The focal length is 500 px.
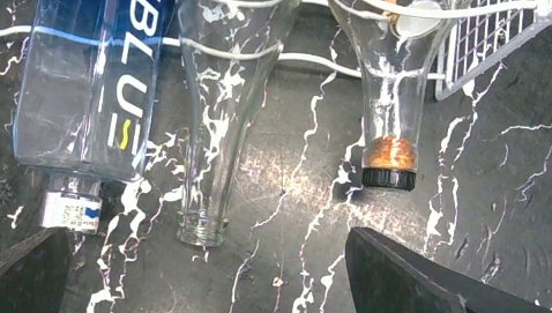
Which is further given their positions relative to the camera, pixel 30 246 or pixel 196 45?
pixel 196 45

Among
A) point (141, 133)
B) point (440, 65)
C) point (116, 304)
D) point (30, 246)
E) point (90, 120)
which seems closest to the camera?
point (30, 246)

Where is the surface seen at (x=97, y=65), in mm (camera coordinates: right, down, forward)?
(-98, -50, 265)

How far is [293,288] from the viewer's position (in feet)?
1.08

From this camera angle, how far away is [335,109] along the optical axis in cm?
34.9

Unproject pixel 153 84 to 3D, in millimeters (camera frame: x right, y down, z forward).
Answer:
(-78, -45, 309)

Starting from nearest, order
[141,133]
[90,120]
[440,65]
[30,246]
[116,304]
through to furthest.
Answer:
[30,246], [90,120], [141,133], [116,304], [440,65]

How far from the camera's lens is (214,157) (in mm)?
329

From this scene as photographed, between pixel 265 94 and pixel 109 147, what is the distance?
0.12 m

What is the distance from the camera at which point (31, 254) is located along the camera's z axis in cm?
11.1

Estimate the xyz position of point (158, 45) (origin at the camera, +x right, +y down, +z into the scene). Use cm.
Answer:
(-7.5, -7.1, 31.5)

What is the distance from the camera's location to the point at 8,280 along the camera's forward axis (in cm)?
9.7

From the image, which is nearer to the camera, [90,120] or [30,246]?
[30,246]

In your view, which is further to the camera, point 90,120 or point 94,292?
point 94,292

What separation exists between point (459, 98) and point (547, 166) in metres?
0.07

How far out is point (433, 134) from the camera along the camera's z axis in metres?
0.35

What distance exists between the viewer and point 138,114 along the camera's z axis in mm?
292

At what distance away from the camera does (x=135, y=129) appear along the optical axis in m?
0.29

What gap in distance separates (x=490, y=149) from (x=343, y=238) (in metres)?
0.11

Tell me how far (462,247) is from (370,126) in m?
0.11

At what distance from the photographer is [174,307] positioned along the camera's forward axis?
0.32 meters

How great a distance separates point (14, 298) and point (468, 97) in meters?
0.32

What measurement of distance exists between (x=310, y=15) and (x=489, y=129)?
14.3cm
